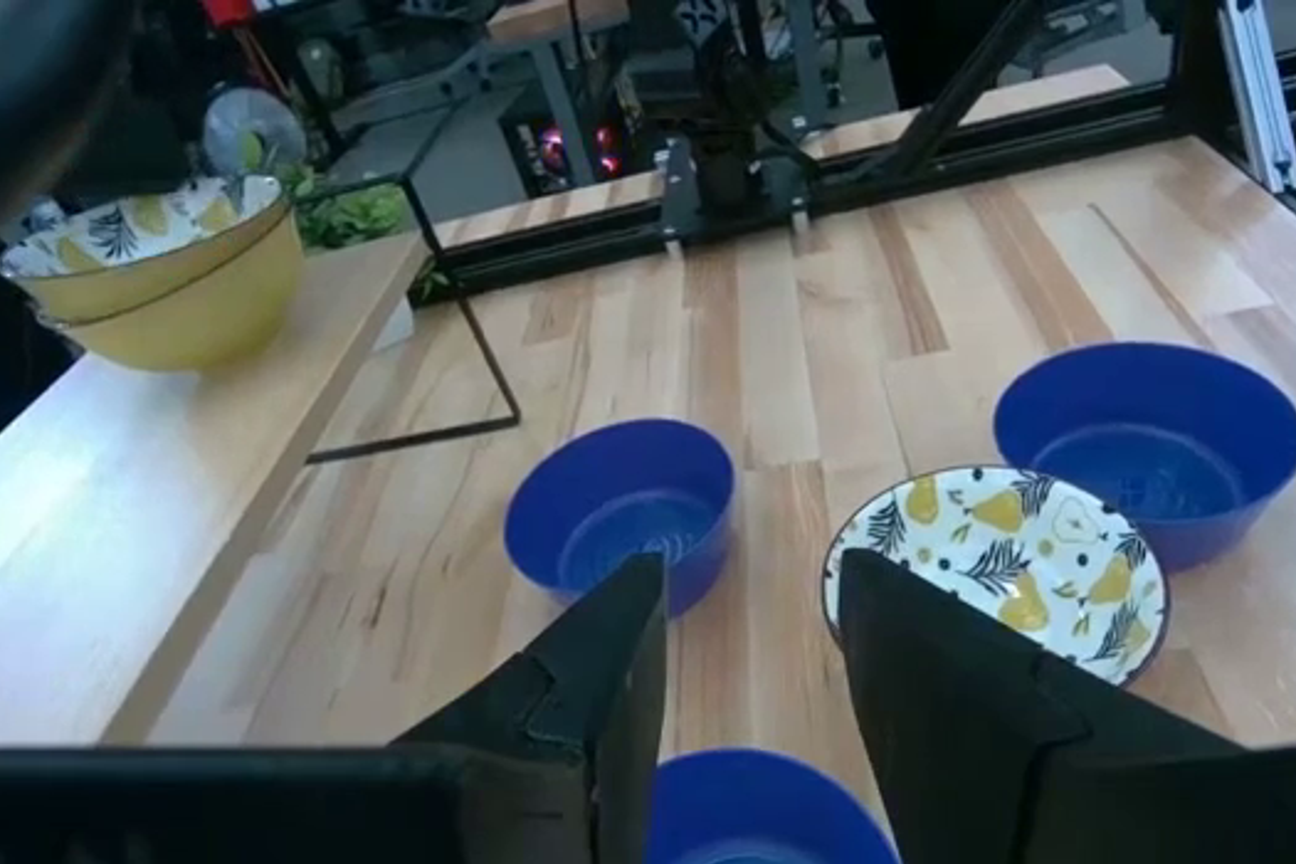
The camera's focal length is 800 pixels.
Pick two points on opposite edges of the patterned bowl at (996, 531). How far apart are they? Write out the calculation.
Real size ~ 12.2 cm
Opposite edges: (838, 534), (1168, 595)
Size in the image = sqrt((1168 - 838)**2 + (595 - 534)**2) = 336 px
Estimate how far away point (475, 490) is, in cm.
52.1
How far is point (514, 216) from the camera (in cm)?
84.8
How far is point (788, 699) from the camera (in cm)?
34.9
